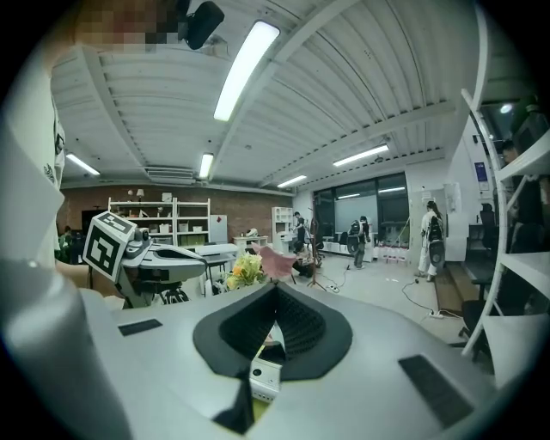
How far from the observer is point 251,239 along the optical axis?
4.37 m

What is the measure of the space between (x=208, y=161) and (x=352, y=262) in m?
4.42

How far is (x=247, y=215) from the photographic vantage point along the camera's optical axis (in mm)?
4831

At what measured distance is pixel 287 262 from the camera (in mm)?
2286

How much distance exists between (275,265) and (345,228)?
345.2 centimetres

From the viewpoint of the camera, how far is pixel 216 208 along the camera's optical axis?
422.4 cm

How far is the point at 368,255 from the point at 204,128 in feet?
16.21

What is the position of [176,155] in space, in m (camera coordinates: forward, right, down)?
(2.475, -2.361, -1.509)

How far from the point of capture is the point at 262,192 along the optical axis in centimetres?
498.9

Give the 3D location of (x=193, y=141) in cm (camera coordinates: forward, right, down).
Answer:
(210.9, -163.0, -155.2)

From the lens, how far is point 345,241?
4.17 metres

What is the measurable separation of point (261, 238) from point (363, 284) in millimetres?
3407

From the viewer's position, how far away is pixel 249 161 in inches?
128.59

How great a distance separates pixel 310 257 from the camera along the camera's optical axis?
257.2 centimetres

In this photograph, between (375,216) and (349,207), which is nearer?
(375,216)

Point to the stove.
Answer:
[265,378]

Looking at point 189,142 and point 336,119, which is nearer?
point 336,119

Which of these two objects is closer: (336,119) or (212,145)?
(336,119)
